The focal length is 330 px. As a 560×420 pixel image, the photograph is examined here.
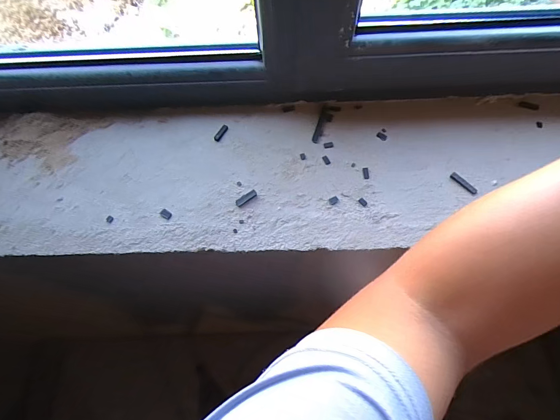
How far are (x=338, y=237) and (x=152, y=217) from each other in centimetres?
24.4

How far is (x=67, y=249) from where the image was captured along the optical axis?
0.415 meters

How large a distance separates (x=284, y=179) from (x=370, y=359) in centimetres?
30.8

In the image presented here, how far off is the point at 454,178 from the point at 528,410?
7.077 ft

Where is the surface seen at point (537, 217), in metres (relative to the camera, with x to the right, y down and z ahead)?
(0.150, 0.005, 0.191)

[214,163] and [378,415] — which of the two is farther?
[214,163]

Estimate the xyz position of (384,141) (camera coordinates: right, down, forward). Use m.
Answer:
(0.151, -0.099, 0.472)

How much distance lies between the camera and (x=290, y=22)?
14.56 inches

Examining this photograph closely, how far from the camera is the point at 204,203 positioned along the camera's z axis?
43.9 cm

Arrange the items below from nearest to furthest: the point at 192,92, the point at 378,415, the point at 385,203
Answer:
the point at 378,415 < the point at 385,203 < the point at 192,92

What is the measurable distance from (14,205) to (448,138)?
61.2cm

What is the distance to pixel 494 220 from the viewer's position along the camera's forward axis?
0.661ft

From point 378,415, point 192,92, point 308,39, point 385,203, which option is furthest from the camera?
point 192,92

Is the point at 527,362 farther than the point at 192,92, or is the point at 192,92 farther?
the point at 527,362

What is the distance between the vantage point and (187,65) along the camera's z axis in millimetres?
456

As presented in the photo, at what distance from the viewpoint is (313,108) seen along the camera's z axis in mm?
496

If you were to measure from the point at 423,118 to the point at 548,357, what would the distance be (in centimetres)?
216.0

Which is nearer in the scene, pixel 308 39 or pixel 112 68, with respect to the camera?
pixel 308 39

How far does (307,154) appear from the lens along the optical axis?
0.467 m

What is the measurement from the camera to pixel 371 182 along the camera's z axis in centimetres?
44.9

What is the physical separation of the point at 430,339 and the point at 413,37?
0.372 metres

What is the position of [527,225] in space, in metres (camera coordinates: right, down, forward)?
(0.145, 0.009, 0.191)

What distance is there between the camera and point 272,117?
49.6 centimetres
